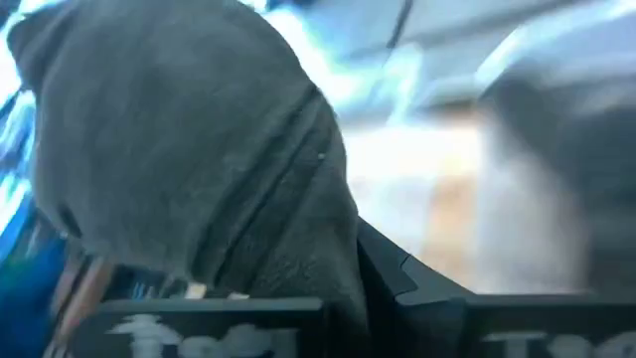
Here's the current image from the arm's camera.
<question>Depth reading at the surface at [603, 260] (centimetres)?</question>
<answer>31.4 centimeters.</answer>
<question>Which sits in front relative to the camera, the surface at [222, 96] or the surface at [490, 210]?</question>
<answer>The surface at [222, 96].</answer>
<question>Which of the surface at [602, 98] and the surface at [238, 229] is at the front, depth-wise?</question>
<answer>The surface at [238, 229].</answer>
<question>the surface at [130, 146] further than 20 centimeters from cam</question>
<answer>No.</answer>
